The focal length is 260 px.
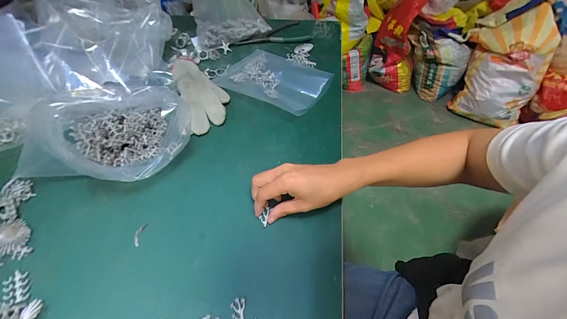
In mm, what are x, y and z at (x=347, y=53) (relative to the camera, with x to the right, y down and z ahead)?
(371, -617, 1506)

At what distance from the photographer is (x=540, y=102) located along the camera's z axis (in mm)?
1322

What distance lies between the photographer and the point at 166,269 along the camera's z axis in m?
0.31

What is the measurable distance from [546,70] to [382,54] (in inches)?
30.18

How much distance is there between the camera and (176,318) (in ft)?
0.92

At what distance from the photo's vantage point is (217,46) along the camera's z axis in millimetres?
571

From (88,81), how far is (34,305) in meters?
0.35

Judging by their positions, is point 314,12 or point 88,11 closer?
point 88,11

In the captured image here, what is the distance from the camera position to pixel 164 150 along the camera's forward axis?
36.1 centimetres

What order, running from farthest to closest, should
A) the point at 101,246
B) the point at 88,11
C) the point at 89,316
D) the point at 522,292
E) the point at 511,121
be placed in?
the point at 511,121, the point at 88,11, the point at 101,246, the point at 89,316, the point at 522,292

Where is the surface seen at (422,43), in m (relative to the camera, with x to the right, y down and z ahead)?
(0.765, -0.641, 1.423)

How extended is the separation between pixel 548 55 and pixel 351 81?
92.4 centimetres

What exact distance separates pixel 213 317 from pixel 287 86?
0.38 m

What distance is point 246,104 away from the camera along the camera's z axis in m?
0.47

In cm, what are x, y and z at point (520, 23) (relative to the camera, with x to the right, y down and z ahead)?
(116.1, -66.6, 126.5)

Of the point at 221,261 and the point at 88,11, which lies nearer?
the point at 221,261

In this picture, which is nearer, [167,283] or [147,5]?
[167,283]

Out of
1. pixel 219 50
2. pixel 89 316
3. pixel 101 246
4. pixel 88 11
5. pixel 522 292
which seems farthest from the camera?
pixel 219 50

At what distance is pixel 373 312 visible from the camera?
384 mm

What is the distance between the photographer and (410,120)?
155.1cm

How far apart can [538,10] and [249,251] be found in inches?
66.85

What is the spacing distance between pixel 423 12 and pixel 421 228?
46.57 inches

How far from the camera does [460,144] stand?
0.36m
